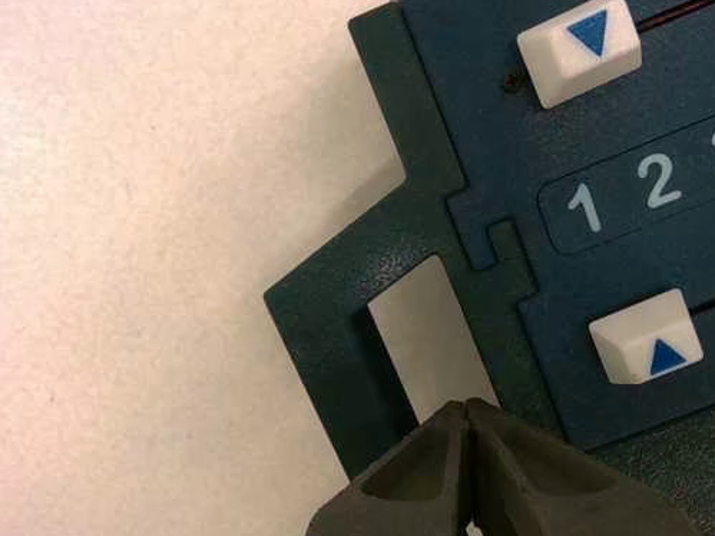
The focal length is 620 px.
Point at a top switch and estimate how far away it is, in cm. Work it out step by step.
Location: (582, 49)
Edge pixels: (529, 72), (634, 25)
Apparent size = sqrt((634 - 529)^2 + (72 - 25)^2) = 115 px
Real size ≈ 1.8 cm
Depth = focal length * real size / apparent size = 620 * 1.8 / 115 = 9.7 cm
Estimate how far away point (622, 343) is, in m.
0.115
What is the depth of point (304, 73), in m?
0.187
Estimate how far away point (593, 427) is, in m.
0.127
